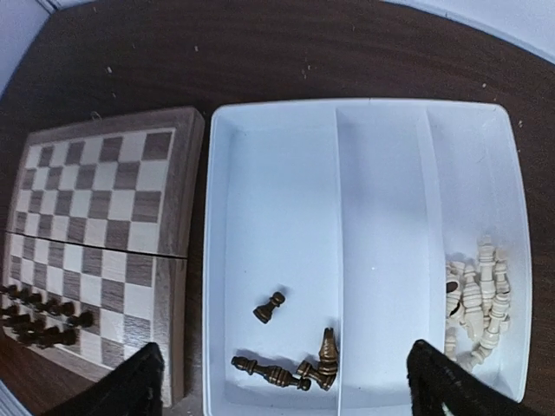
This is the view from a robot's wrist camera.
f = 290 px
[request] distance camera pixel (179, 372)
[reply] 22.8 cm
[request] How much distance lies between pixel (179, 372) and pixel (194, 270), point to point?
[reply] 9.8 cm
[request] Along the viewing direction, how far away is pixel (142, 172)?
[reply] 26.0 cm
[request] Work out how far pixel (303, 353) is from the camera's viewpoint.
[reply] 22.6 cm
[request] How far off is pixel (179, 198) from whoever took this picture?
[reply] 24.9 cm
